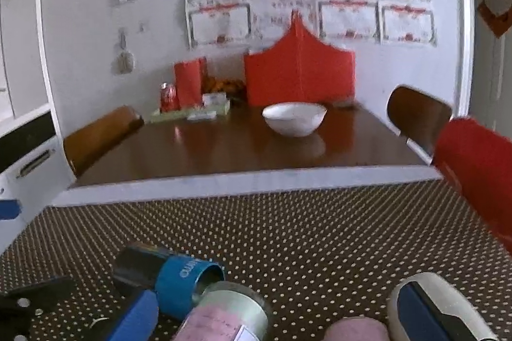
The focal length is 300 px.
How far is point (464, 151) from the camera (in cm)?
60.1
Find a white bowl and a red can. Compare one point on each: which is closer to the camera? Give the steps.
White bowl: pixel (293, 125), depth ≈ 72.9 cm
Red can: pixel (169, 98), depth ≈ 106.3 cm
Depths: 72.9 < 106.3
Answer: white bowl
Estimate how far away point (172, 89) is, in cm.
106.8
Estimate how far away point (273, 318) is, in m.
0.284
